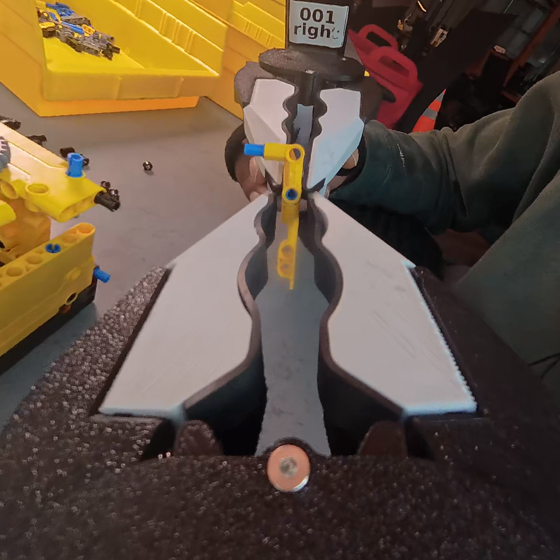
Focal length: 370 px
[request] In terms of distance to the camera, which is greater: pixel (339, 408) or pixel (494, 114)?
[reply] Pixel (494, 114).
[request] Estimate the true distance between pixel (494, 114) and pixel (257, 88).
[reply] 12.3 in.
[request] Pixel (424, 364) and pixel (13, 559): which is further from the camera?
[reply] Pixel (424, 364).
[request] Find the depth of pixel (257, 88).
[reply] 8.1 in.
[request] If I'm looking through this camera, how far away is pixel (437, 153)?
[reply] 15.3 in.
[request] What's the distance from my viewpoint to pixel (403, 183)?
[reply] 14.7 in.
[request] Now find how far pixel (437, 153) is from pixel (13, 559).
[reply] 17.1 in.
